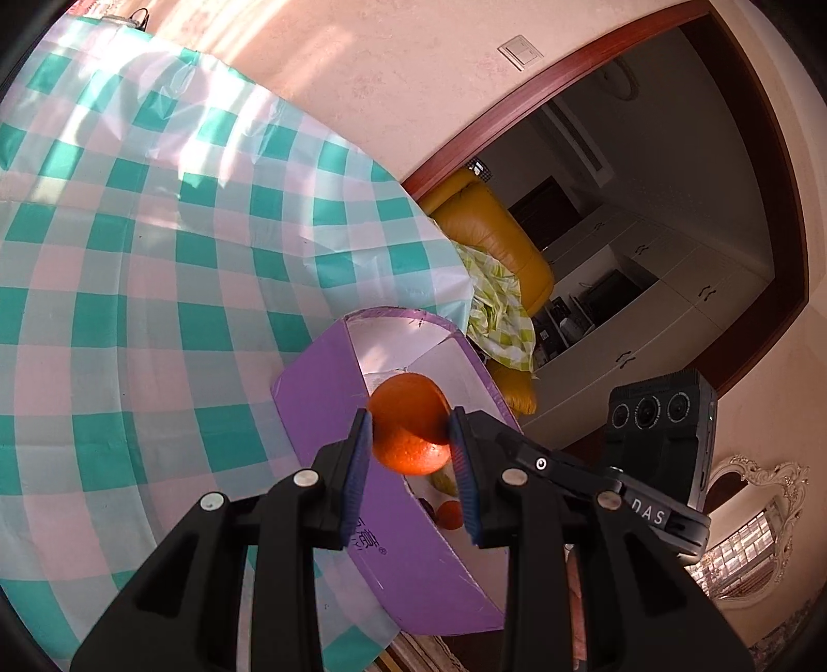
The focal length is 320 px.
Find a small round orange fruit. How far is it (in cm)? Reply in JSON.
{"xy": [409, 409], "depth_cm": 12.5}
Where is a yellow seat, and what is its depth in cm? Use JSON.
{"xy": [460, 203], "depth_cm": 139.0}
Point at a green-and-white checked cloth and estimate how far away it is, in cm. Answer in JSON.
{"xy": [501, 327], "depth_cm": 131.7}
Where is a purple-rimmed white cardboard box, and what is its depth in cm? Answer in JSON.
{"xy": [434, 584], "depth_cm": 19.0}
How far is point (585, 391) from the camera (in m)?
1.89
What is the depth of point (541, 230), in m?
4.46
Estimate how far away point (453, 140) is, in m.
0.68
